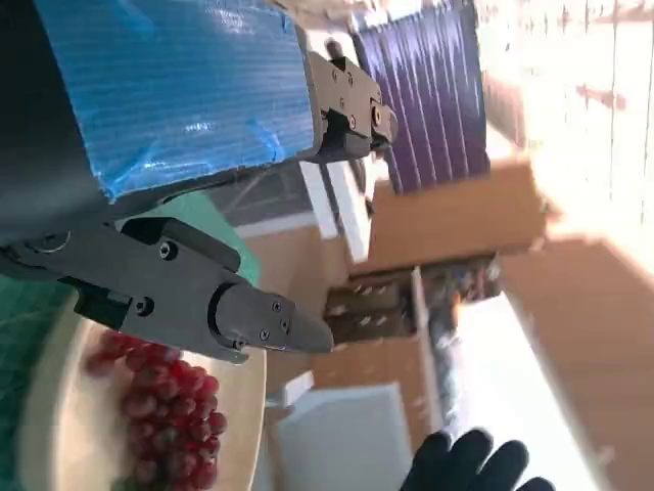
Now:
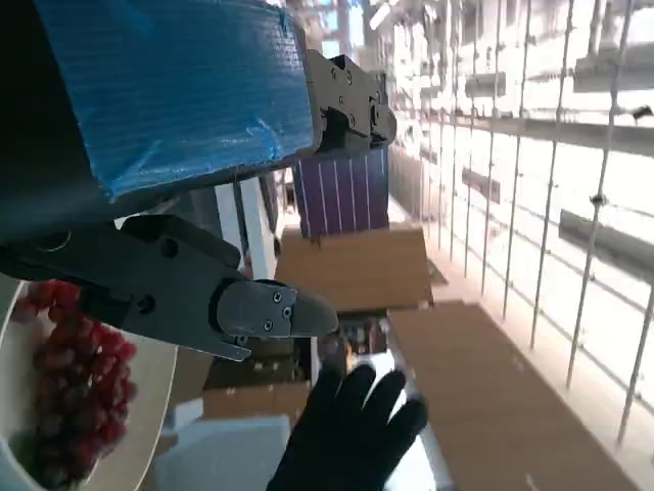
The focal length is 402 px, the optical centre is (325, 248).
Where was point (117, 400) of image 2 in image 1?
[206, 436]
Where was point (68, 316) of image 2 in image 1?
[145, 364]
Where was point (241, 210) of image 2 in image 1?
[327, 175]
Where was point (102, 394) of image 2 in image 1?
[191, 432]
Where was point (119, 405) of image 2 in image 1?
[209, 441]
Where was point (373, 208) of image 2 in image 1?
[470, 151]
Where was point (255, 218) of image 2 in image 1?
[342, 182]
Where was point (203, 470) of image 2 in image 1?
[321, 435]
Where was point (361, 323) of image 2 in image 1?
[469, 267]
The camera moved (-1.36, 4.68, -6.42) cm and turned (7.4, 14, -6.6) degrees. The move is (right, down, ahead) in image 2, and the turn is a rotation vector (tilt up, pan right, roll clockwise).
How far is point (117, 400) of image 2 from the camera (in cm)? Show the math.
Same point in image 1: (206, 436)
Lens distortion: small
With the camera's turn undone = (206, 436) rotated by (-7.4, -14, 6.6) degrees = (43, 508)
Parallax in y = 508 - 400 = 108 px
Pixels from centre = 508 - 248 = 260 px
Depth = (focal length * move down - pixels from centre * move ahead) / parallax = (402 * 4.68 - 260 * (-6.42)) / 108 = (1881.36 - (-1669.2)) / 108 = 3550.56 / 108 = 32.9 cm
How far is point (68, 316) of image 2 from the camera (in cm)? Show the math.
Same point in image 1: (145, 364)
Lens distortion: small
With the camera's turn undone = (145, 364) rotated by (-7.4, -14, 6.6) degrees = (-23, 415)
Parallax in y = 415 - 316 = 99 px
Pixels from centre = 415 - 248 = 167 px
Depth = (focal length * move down - pixels from centre * move ahead) / parallax = (402 * 4.68 - 167 * (-6.42)) / 99 = (1881.36 - (-1072.14)) / 99 = 2953.5 / 99 = 29.8 cm
